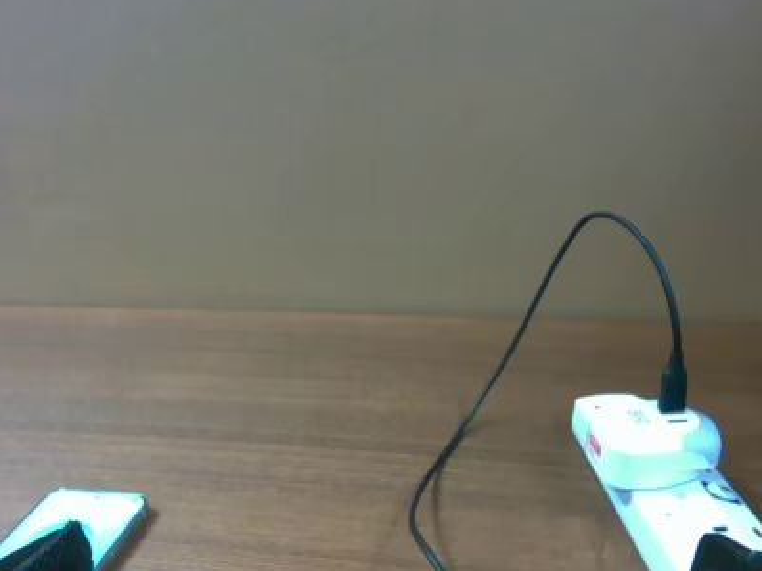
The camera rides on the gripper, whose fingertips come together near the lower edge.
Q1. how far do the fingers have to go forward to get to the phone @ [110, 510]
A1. Roughly 21.8 centimetres

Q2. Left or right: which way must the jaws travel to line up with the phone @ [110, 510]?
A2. Left

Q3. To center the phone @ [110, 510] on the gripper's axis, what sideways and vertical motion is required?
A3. Left 16.9 centimetres, down 17.8 centimetres

